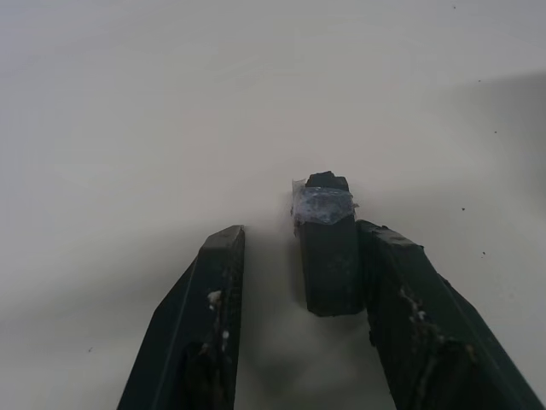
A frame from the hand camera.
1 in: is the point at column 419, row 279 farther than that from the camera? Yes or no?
yes
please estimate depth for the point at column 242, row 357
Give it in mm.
about 92 mm
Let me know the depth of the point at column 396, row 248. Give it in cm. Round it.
about 8 cm
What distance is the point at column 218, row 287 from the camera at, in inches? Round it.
about 3 in
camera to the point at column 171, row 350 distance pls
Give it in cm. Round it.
about 6 cm
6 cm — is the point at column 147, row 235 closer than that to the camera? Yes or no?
no
